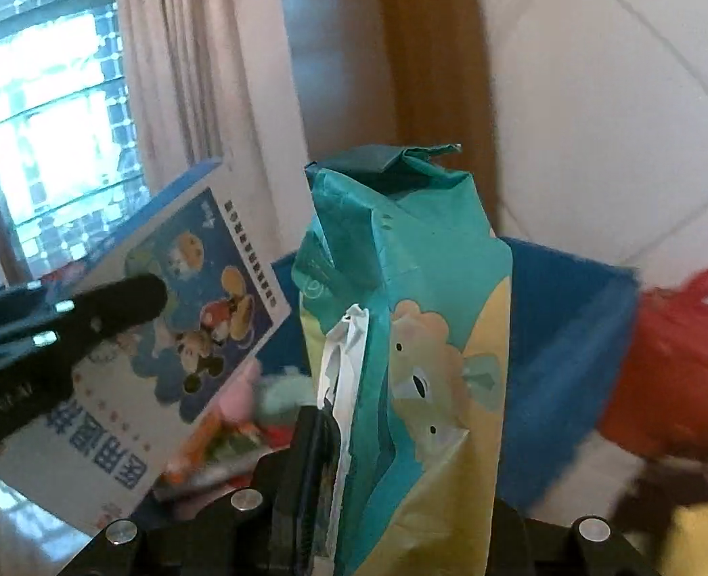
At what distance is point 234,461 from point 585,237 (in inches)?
23.66

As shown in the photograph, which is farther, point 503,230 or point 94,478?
point 503,230

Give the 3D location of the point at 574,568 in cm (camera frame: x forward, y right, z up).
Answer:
(5.8, 4.2, -5.2)

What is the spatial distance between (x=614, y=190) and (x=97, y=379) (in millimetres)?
655

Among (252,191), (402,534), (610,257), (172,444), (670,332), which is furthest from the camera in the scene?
(252,191)

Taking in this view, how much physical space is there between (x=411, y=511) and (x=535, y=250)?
0.521 meters

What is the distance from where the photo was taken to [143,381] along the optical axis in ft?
0.556

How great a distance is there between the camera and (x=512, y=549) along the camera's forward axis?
0.197 feet

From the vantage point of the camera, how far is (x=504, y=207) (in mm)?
713

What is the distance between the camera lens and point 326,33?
2.236 feet

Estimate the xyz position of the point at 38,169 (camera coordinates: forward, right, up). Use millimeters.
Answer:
(1141, -1128, 443)

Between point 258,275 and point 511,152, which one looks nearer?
point 258,275

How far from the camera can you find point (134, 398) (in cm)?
16.6

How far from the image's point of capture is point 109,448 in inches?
6.26

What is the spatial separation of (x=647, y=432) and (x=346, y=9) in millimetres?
821

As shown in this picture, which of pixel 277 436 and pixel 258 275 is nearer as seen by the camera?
pixel 258 275

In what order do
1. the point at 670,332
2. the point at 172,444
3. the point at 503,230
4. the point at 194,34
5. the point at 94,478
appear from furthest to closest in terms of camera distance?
the point at 194,34 → the point at 503,230 → the point at 670,332 → the point at 172,444 → the point at 94,478

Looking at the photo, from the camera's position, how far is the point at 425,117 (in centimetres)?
62.8

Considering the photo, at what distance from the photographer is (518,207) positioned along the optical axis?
68.8cm

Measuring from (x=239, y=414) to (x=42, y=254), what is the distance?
4.351 ft

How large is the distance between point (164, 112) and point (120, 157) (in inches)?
15.90

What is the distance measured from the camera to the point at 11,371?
0.252 feet

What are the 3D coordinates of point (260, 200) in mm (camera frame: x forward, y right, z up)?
(1477, -339, 321)
